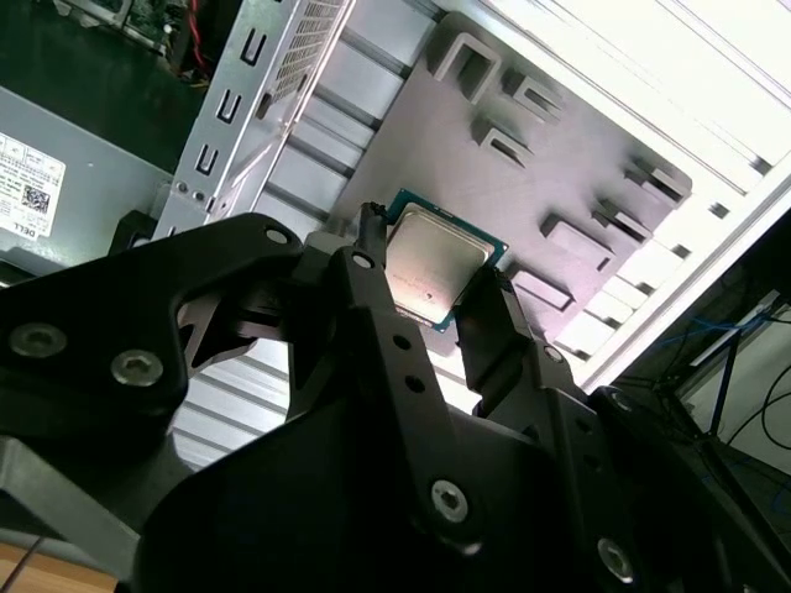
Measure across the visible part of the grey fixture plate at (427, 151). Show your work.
Physical size ≈ 21.4 cm
Opposite edges: (387, 113), (630, 254)
Size in pixels = √((630 - 387)² + (254 - 113)²) = 281 px
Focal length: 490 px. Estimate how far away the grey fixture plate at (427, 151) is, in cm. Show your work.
Depth = focal length · physical size / size in pixels = 490 · 21.4 / 281 = 37.3 cm
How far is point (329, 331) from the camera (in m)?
0.106
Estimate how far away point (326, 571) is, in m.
0.058
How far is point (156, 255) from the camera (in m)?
0.090
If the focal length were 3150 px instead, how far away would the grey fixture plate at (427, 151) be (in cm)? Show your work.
Depth = focal length · physical size / size in pixels = 3150 · 21.4 / 281 = 239.9 cm
